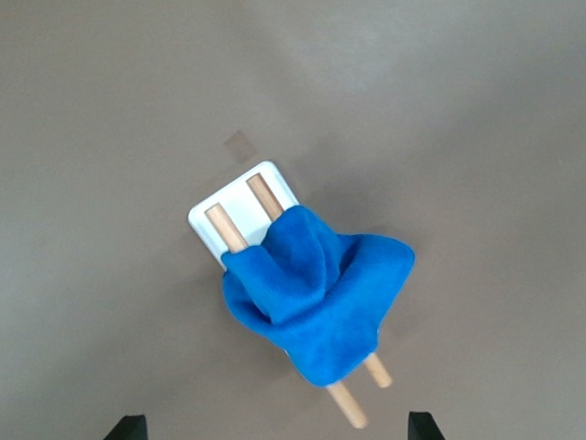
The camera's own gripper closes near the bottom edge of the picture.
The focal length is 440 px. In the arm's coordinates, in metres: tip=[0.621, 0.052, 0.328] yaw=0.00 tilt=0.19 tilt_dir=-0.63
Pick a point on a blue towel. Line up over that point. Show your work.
Blue towel: at (312, 289)
Going straight down, the gripper lands at: (256, 285)
Gap right in the picture ≈ 0.047 m
Gap up in the picture ≈ -0.007 m
Picture right, in the arm's axes = (cos(yaw), sin(yaw)) = (cos(0.00), sin(0.00)) = (1.000, 0.000)
Picture up, in the arm's axes = (-sin(yaw), cos(yaw)) = (0.000, 1.000)
Move = gap right * picture right + gap up * picture up = 0.047 * (1.000, 0.000) + (-0.007) * (0.000, 1.000) = (0.047, -0.007) m
New position = tip + move = (0.621, 0.052) + (0.047, -0.007) = (0.668, 0.045) m
Length of the move = sqrt(0.047^2 + (-0.007)^2) = 0.048 m
Lined up before the move (within 0.02 m)? 0.048 >= 0.02, so no
